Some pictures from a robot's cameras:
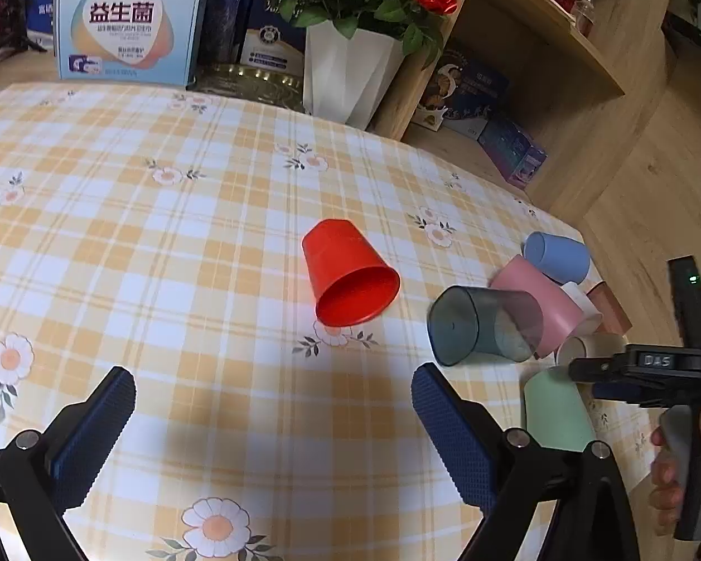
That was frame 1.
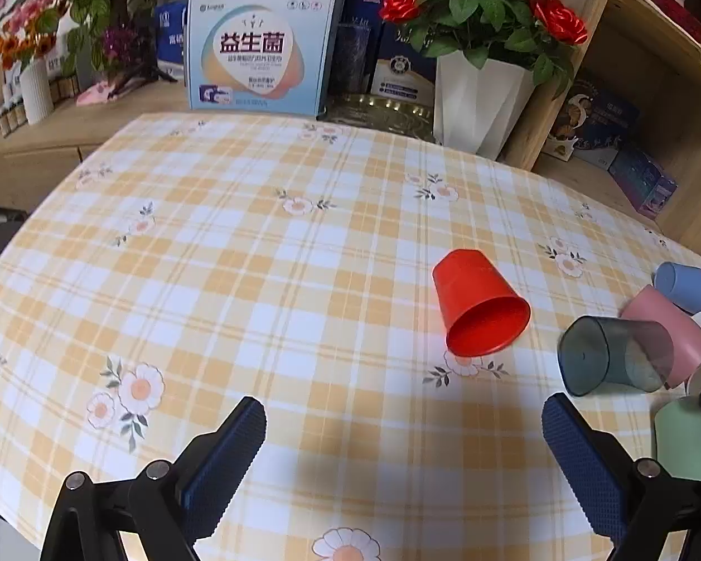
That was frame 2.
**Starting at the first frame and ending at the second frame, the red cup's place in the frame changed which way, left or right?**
right

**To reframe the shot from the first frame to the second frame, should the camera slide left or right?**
left

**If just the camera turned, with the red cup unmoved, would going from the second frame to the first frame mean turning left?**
no

